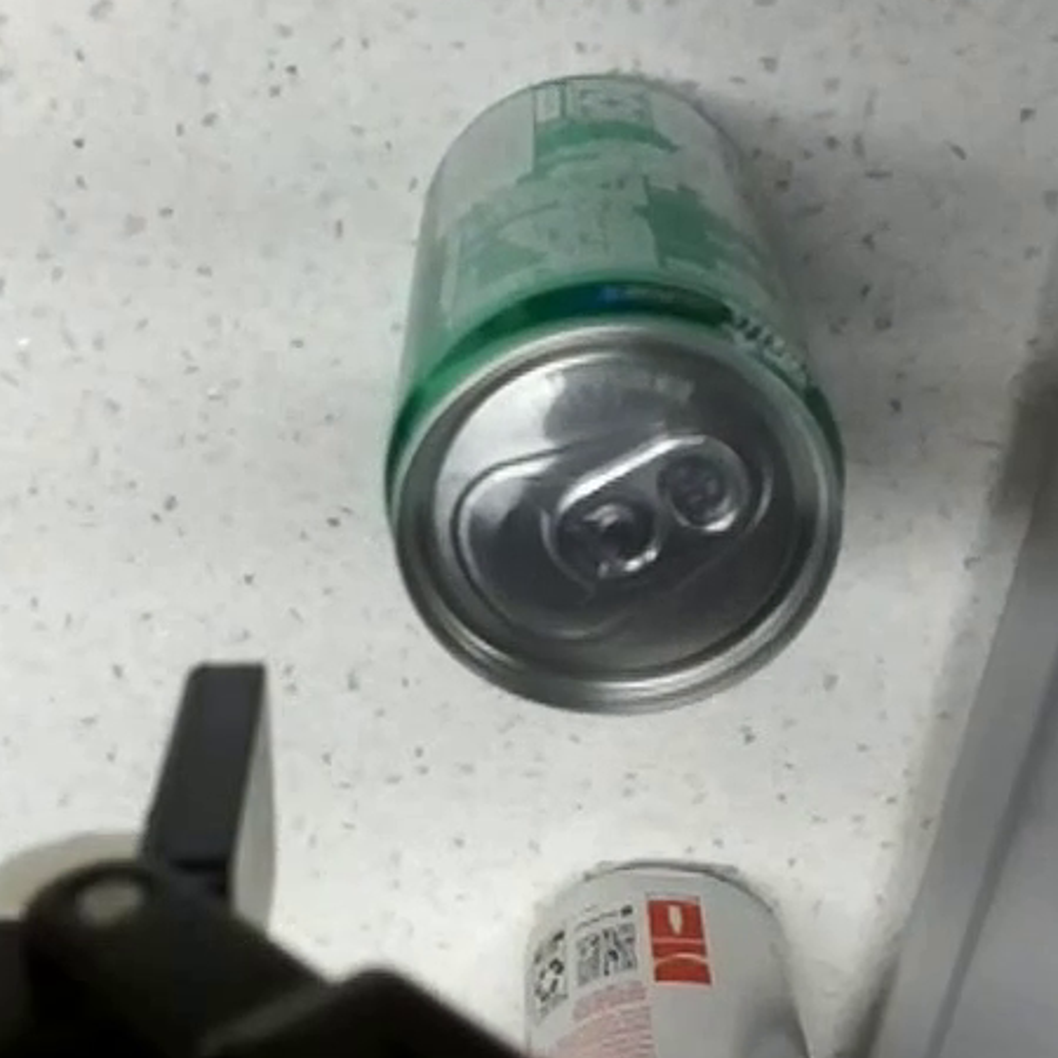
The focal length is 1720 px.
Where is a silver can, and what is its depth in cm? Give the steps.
Position in the image: (661, 1021)
Endpoints: (526, 1012), (786, 962)
Size in the image = √((786 - 526)² + (1012 - 962)²) = 265 px
Physical size ≈ 5.3 cm
Distance = focal length · physical size / size in the image = 1720 · 5.3 / 265 = 34.4 cm
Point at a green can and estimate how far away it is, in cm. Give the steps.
Position in the image: (610, 450)
Endpoints: (400, 392), (819, 392)
Size in the image = 819 - 400 = 419 px
Physical size ≈ 4.9 cm
Distance = focal length · physical size / size in the image = 1720 · 4.9 / 419 = 20.1 cm
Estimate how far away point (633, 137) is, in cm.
24.8
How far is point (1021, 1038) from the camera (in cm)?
38.1
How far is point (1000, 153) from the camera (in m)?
0.285
